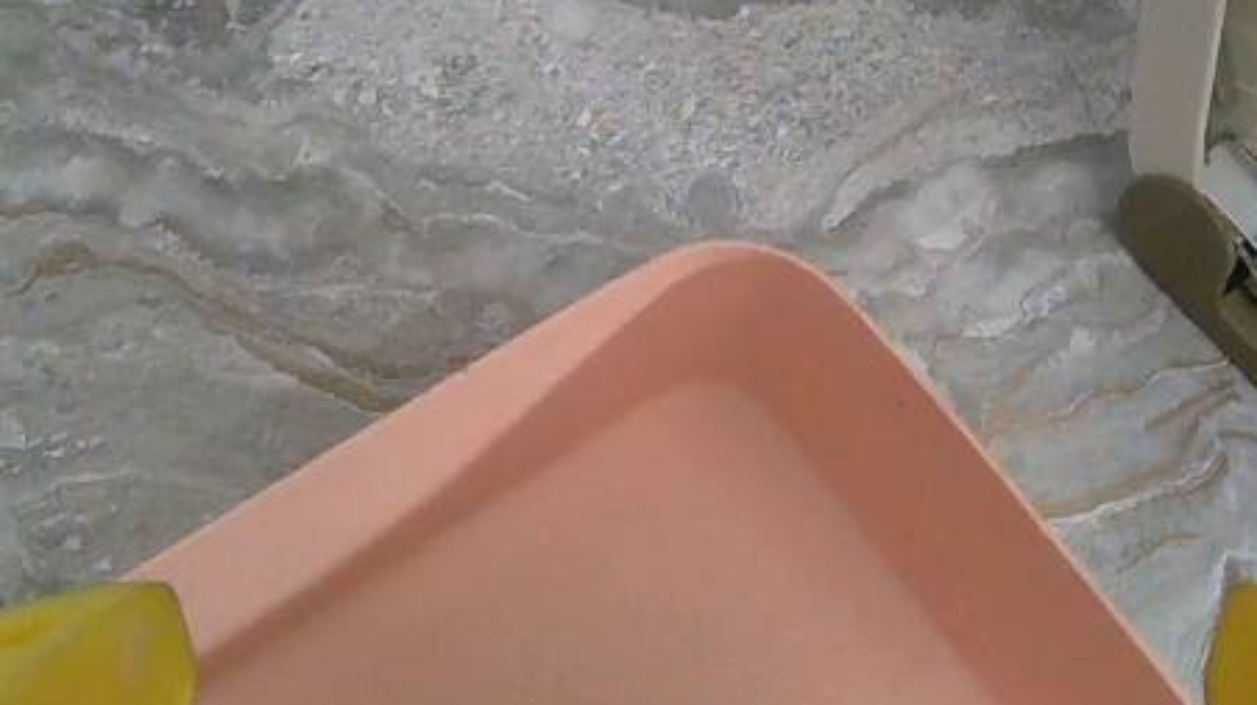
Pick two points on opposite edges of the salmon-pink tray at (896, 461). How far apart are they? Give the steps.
Physical span: about 12.8 cm
Edges: (135, 574), (1080, 574)
Apparent span = 1080 - 135 = 945 px
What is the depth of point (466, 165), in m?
0.226
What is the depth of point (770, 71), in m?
0.243
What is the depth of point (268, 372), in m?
0.202
